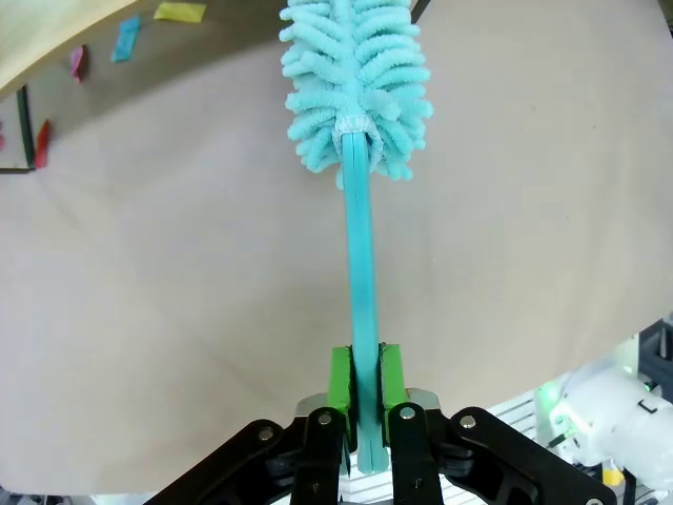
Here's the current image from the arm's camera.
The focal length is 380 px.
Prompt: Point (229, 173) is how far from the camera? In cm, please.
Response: 31.6

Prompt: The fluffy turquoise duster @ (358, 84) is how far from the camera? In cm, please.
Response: 13.7

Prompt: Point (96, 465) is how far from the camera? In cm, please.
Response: 36.0

